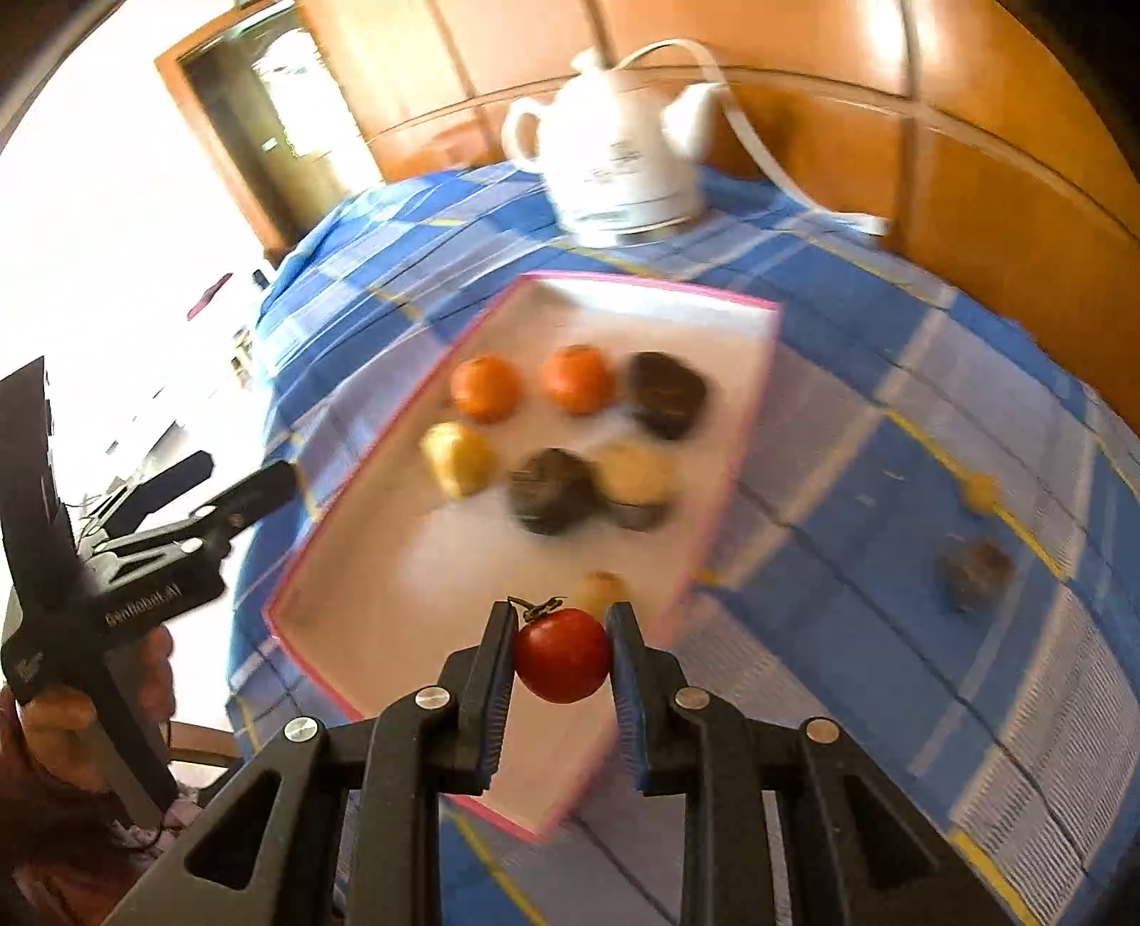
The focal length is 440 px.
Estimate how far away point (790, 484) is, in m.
0.201
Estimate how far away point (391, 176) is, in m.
1.120
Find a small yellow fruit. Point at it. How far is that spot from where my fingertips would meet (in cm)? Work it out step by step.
Where the fingertips would meet: at (564, 618), depth ≈ 12.9 cm
Small yellow fruit: at (461, 461), depth ≈ 22.3 cm
Forward = object depth − fingertip depth = 22.3 − 12.9 = 9.4 cm
Right of the fingertips ≈ -5.3 cm
Down from the fingertips ≈ -5.5 cm
Total distance = √(forward² + right² + down²) = √(9.4² + (-5.3)² + (-5.5)²) = 12.1 cm
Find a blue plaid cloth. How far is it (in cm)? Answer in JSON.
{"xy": [908, 679], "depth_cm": 13.6}
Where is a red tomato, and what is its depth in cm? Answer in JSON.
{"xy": [563, 647], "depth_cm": 10.2}
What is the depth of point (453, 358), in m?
0.276
